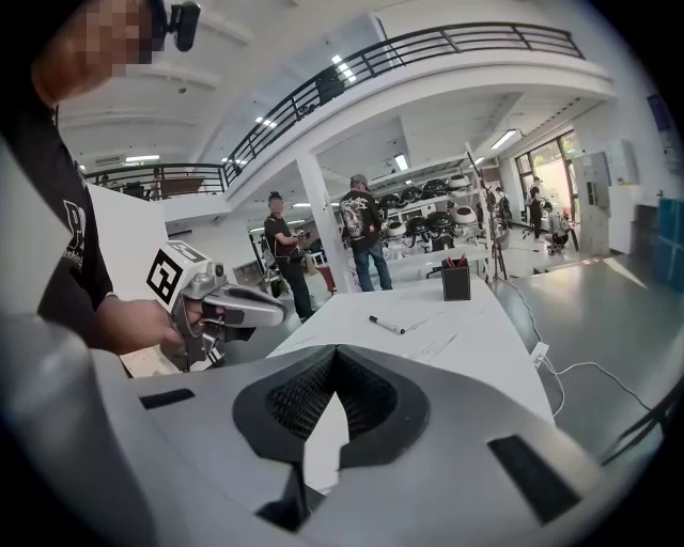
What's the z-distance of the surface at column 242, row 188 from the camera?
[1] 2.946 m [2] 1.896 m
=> [1]
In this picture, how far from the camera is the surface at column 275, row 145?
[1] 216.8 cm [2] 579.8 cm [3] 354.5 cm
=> [1]
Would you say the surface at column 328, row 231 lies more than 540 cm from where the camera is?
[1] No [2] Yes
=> [1]
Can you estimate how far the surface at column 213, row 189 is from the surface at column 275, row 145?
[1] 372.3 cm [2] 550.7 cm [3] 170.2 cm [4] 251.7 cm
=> [4]
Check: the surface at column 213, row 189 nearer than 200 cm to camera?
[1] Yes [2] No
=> [2]
